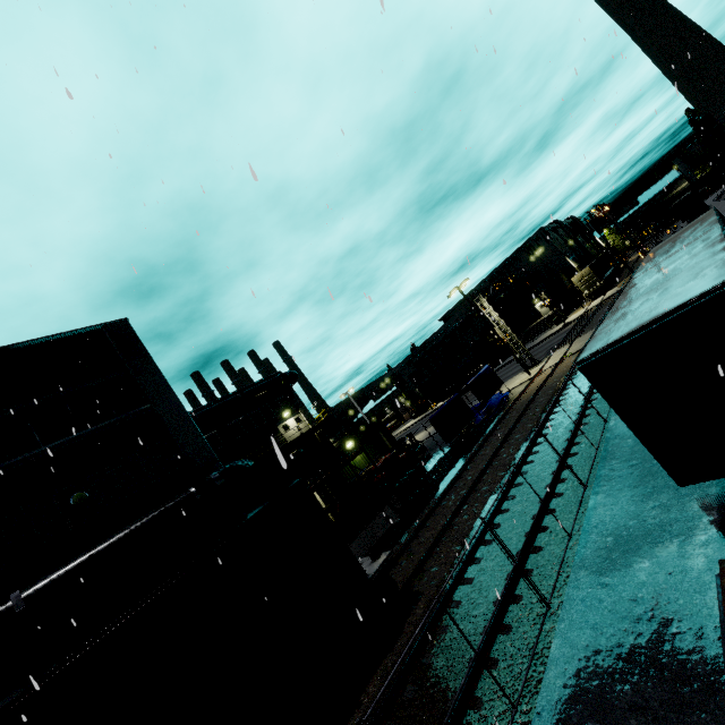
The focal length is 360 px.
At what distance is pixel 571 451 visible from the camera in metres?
12.7

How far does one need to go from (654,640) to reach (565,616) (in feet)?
4.78

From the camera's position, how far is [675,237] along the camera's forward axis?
15.2 meters

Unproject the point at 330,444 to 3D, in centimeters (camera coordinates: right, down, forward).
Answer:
(-327, 831, 3669)

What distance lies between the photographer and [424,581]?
37.9ft

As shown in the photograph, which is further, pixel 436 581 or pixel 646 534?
pixel 436 581

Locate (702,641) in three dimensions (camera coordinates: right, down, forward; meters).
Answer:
(5.04, 4.13, 5.37)

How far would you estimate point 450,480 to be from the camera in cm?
1977

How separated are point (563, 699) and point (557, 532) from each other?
4159 millimetres

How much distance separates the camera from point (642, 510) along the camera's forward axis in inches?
337

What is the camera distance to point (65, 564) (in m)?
10.1

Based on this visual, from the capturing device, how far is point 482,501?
46.9 feet

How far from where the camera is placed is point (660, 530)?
7664 millimetres

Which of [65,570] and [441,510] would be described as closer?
[65,570]

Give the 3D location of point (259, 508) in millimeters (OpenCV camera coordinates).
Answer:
(-2828, 4016, 10000)

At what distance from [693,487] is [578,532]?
2.66 m

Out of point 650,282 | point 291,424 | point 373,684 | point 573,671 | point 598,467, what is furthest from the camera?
point 291,424

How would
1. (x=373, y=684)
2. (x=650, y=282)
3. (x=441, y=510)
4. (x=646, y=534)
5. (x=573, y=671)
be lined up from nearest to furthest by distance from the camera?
(x=573, y=671) < (x=646, y=534) < (x=373, y=684) < (x=650, y=282) < (x=441, y=510)

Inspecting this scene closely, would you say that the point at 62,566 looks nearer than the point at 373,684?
No

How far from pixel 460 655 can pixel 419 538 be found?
7.36 m

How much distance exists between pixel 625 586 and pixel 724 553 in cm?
170

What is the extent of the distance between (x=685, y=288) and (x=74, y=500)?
55.9ft

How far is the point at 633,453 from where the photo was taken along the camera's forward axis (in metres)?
10.9
